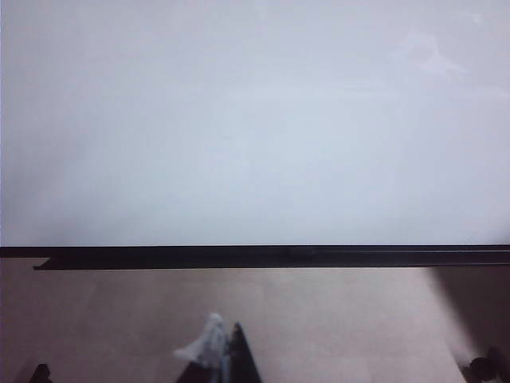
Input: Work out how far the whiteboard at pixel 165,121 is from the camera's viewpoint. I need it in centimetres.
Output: 38.3 cm
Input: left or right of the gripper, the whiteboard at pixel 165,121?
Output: left
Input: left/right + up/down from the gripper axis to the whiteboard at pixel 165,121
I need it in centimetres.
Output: left 9.6 cm; down 4.1 cm
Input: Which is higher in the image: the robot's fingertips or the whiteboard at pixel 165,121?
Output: the whiteboard at pixel 165,121
